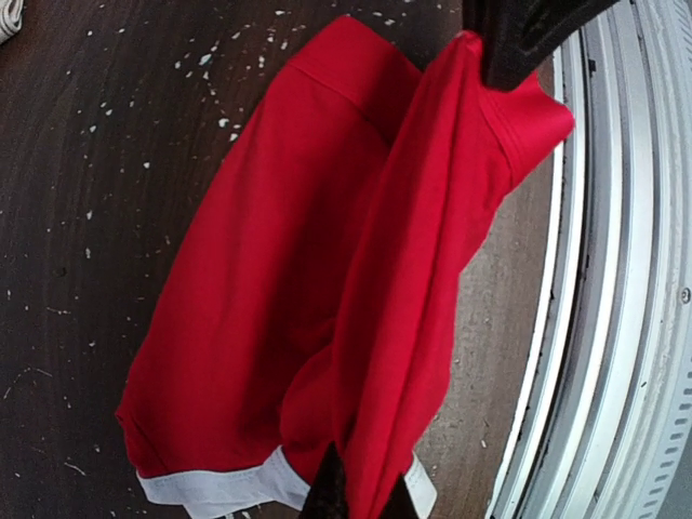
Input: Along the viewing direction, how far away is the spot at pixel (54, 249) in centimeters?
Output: 14.5
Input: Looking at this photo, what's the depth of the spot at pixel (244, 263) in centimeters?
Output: 14.4
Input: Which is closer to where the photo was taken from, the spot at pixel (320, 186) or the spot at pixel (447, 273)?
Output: spot at pixel (447, 273)
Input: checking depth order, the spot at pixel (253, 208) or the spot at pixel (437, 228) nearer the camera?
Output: spot at pixel (437, 228)
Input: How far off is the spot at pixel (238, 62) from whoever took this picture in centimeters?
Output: 15.2
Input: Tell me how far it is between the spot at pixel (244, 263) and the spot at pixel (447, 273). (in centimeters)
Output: 8.9
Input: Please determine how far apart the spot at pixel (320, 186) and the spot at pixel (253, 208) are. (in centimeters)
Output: 2.9
